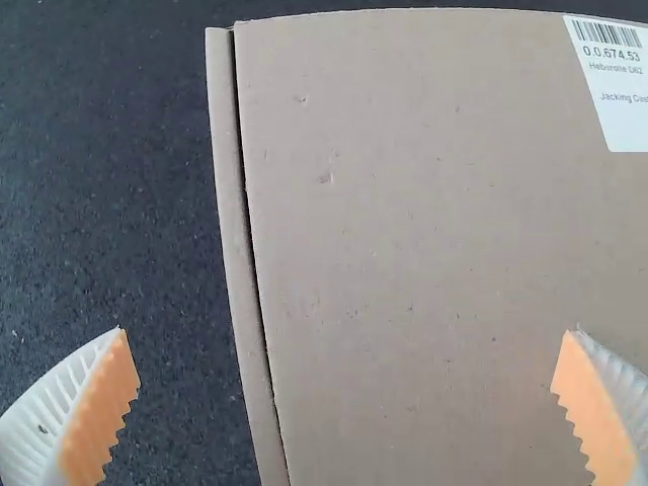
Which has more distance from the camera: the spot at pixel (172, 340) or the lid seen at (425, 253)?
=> spot at pixel (172, 340)
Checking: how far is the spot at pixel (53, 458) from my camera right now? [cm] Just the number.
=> 8.3
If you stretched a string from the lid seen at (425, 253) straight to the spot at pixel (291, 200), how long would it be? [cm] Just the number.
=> 3.2
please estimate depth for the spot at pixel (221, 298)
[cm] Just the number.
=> 20.1
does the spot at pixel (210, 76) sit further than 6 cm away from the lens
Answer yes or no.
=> Yes
